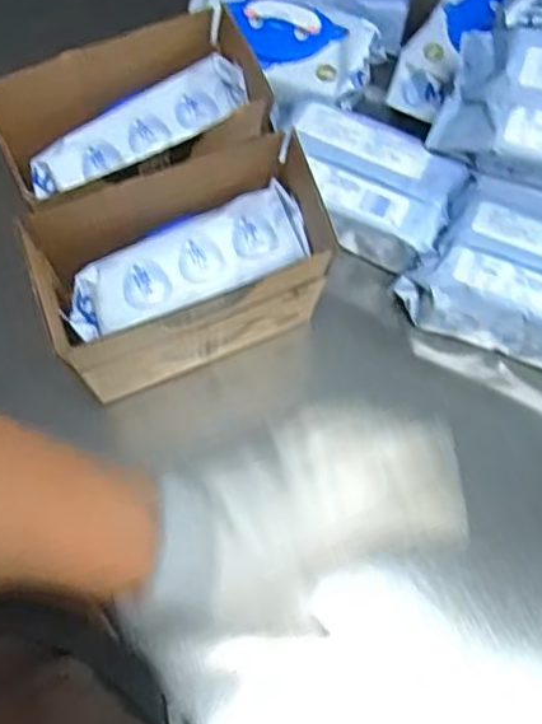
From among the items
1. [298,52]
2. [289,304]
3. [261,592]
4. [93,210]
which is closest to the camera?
[261,592]

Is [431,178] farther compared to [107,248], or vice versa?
[431,178]

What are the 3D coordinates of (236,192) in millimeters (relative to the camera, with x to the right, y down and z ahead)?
(-26, -127, 555)

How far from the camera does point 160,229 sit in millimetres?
545

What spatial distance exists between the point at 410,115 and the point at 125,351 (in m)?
0.376

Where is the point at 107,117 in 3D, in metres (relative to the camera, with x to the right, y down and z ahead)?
(-0.128, -0.191, 0.577)

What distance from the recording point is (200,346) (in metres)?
0.564

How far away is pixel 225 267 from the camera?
54.0 centimetres

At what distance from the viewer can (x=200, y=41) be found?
0.571 m

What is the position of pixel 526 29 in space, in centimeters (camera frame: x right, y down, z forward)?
(20.7, -26.9, 57.4)

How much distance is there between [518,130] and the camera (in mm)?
556

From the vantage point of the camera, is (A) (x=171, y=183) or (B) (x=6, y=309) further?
(B) (x=6, y=309)

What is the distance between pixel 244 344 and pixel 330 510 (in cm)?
26.3

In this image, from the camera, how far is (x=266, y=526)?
385 mm

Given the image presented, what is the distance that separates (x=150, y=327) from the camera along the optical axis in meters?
0.486

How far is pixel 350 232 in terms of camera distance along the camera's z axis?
629 mm

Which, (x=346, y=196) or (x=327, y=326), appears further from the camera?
(x=327, y=326)

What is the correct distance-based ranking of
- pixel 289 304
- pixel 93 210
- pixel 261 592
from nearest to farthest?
pixel 261 592
pixel 93 210
pixel 289 304

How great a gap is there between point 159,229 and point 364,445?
0.788ft

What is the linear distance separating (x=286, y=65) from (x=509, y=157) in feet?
0.734

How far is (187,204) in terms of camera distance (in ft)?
1.788

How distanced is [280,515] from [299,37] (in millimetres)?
464

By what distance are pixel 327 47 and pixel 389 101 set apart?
0.270 ft
